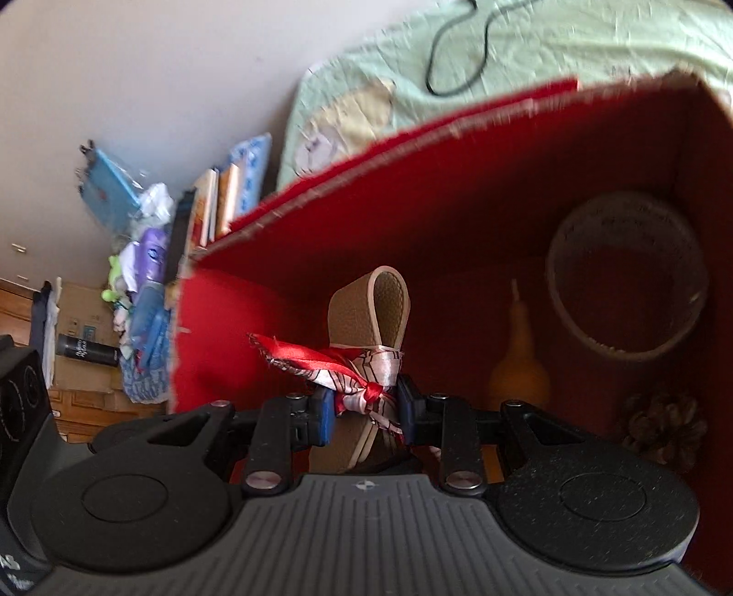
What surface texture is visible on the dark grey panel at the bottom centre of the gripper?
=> Parallel vertical ridges.
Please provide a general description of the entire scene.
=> A black gripper holds a folded tan strip tied with a red and white ribbon above an open red box. Inside the box are a yellow-orange gourd-shaped object, a round translucent object and a brown scaly object. In the background are a pale green cloth with a dark cable on it, a few upright books and assorted household items.
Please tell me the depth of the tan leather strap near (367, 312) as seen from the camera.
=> 5.0 inches.
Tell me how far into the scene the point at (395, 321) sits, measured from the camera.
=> 5.4 inches.
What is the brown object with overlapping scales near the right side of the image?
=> It appears to be a pine cone.
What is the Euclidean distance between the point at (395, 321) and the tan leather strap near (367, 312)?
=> 0.6 inches.
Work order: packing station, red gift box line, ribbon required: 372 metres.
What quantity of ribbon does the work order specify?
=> The work order specifies 372 metres of ribbon.
